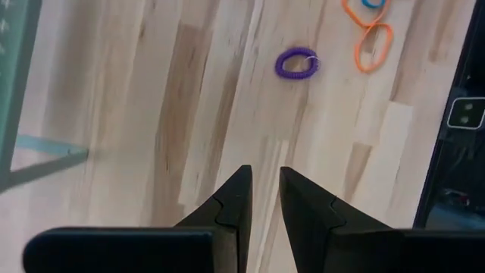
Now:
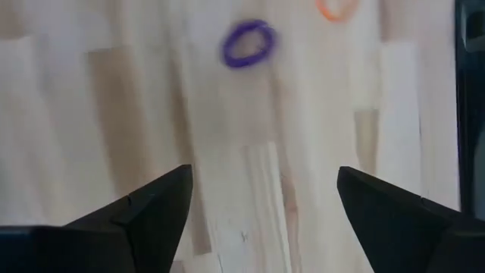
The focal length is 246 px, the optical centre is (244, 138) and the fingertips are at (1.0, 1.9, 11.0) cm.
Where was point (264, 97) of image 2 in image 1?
[294, 107]
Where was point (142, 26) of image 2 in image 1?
[227, 22]
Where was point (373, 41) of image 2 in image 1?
[384, 96]
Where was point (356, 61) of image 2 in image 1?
[367, 106]
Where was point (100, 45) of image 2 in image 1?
[193, 22]
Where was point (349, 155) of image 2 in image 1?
[339, 175]
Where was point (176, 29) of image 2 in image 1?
[251, 34]
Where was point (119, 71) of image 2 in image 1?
[198, 47]
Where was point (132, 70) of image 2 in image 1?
[208, 50]
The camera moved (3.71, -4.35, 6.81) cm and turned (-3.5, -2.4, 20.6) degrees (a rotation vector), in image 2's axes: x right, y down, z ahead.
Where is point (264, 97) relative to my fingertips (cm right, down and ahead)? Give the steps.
In image 1: (294, 107)
Lens distortion: small
Without the rotation = (294, 107) rotated by (3.5, 2.4, -20.6) degrees = (288, 74)
Disparity in x = 288 - 264 = 24 px
Pixels from centre = 288 - 244 = 44 px
Depth = (focal length * move right - pixels from centre * move ahead) / disparity = (246 * 3.71 - 44 * 6.81) / 24 = (912.66 - 299.64) / 24 = 613.02 / 24 = 25.5 cm
Right of the camera = (x - centre x) * depth / focal length = (264 - 244) * 25.5 / 246 = 2.1 cm
Down from the camera = (y - centre y) * depth / focal length = (97 - 138) * 25.5 / 246 = -4.2 cm
From the fingertips = (right, down, depth) - fingertips = (2.1, -4.2, 25.5) - (1.0, 1.9, 11.0) = (1.1, -6.1, 14.5) cm
Would the fingertips close on that exact spot? no
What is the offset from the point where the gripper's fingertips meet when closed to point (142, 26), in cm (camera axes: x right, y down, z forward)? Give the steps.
In image 1: (227, 22)
Lens distortion: small
Without the rotation = (227, 22) rotated by (3.5, 2.4, -20.6) degrees = (193, 16)
Disparity in x = 193 - 142 = 51 px
Pixels from centre = 193 - 244 = -51 px
Depth = (focal length * move right - pixels from centre * move ahead) / disparity = (246 * 3.71 - (-51) * 6.81) / 51 = (912.66 - (-347.31)) / 51 = 1259.97 / 51 = 24.7 cm
Right of the camera: about -10.4 cm
Down from the camera: about -11.3 cm
From the fingertips = (right, down, depth) - fingertips = (-10.4, -11.3, 24.7) - (1.0, 1.9, 11.0) = (-11.4, -13.2, 13.7) cm
Would the fingertips close on that exact spot? no
